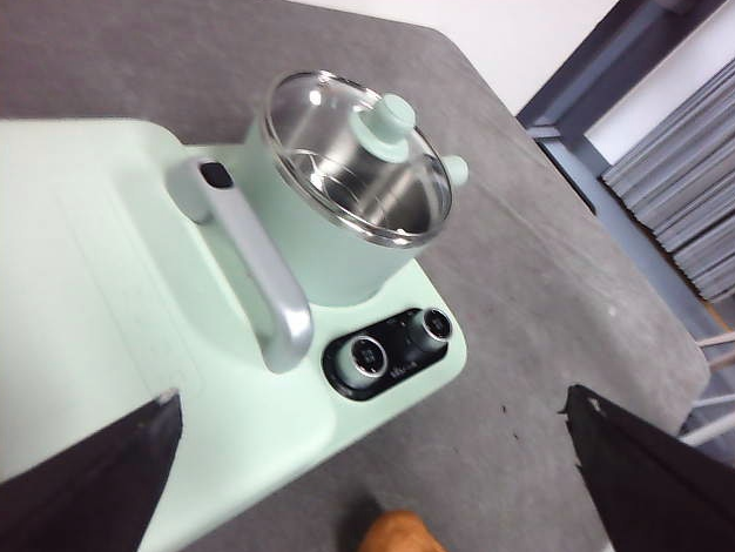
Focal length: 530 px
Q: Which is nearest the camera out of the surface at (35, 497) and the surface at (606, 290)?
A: the surface at (35, 497)
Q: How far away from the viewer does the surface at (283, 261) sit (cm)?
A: 30.5 cm
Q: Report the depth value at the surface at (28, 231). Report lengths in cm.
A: 27.8 cm
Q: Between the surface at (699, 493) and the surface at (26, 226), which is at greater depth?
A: the surface at (26, 226)
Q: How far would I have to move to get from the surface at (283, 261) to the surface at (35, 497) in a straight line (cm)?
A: 22.8 cm
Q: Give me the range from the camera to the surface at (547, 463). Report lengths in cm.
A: 51.4 cm
